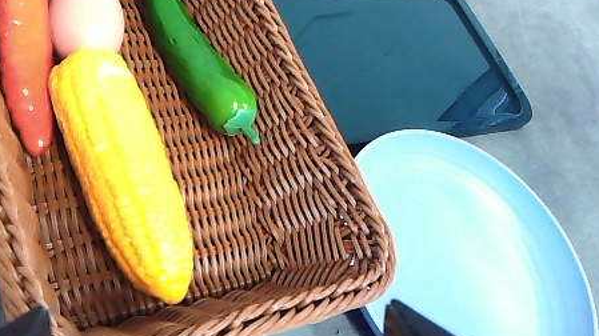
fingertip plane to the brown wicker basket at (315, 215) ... 209 mm
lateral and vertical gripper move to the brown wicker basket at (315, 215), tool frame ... 54 mm to the right and 72 mm down
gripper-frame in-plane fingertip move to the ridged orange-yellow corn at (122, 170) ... 47 mm to the left and 28 mm down
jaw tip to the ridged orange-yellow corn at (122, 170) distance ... 174 mm
